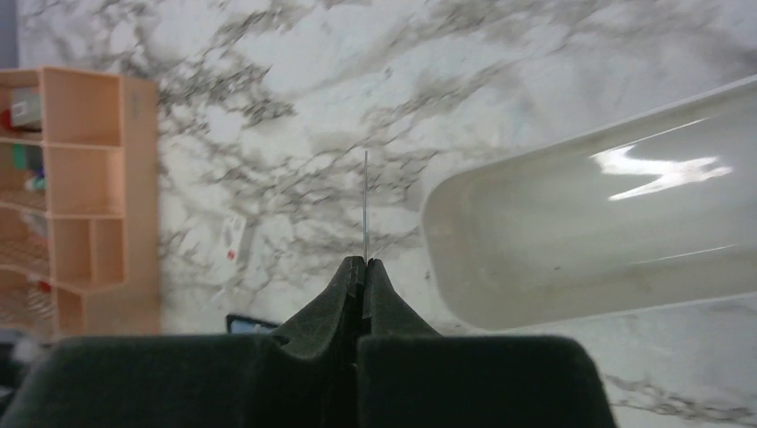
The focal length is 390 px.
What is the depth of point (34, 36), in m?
0.57
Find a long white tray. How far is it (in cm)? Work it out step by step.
Location: (600, 225)
Edge pixels: (585, 133), (618, 310)
Span in the image = √((618 - 585)² + (310 - 133)²) = 180 px
True span ≈ 12.7 cm
Depth = focal length · true span / span in the image = 390 · 12.7 / 180 = 27.5 cm
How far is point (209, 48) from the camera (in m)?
0.42
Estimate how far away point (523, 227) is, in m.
0.29
